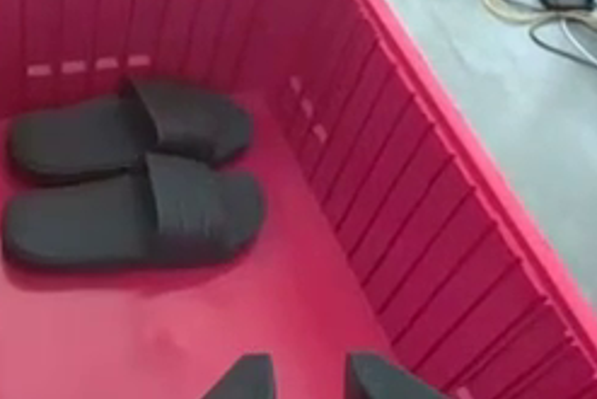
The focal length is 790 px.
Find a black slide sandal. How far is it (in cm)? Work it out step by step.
Pixel: (167, 216)
Edge pixels: (3, 218), (263, 207)
Apparent size = √((263 - 3)² + (218 - 207)²) = 260 px
Actual size ≈ 23.4 cm
Depth = focal length × actual size / apparent size = 790 × 23.4 / 260 = 71.1 cm
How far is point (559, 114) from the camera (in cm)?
282.1
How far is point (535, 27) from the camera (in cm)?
316.4
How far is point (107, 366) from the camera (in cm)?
64.0
